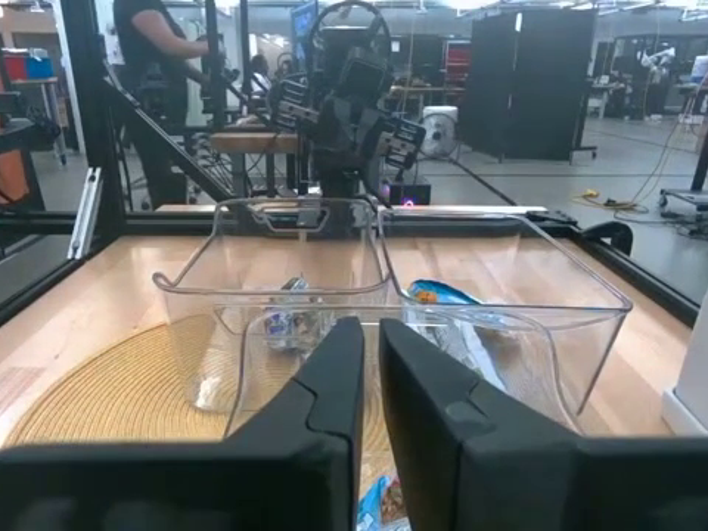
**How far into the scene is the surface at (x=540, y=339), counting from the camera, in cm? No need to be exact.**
32

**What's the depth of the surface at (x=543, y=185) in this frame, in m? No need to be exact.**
4.72

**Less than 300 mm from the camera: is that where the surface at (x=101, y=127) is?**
nope

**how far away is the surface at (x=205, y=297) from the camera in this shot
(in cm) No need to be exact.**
31

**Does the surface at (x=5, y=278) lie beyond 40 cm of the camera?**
yep

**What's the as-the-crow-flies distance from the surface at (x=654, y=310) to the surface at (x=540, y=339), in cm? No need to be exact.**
30

